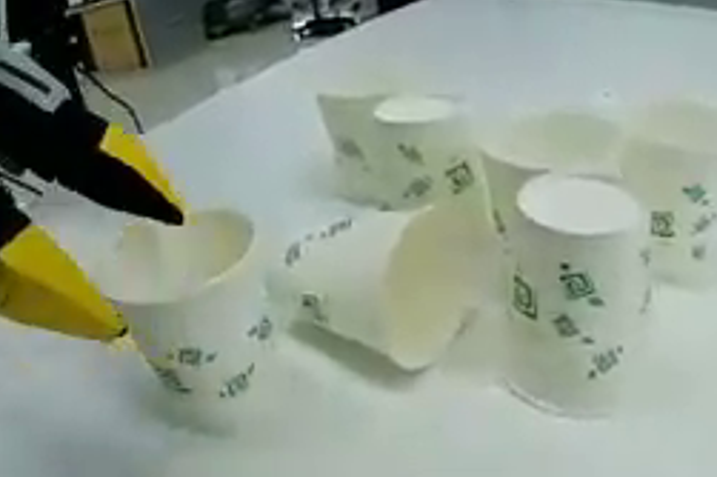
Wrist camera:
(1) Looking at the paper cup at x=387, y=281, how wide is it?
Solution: It measures about 5.9 centimetres.
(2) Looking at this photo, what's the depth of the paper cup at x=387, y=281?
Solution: Roughly 25.3 centimetres from the viewpoint.
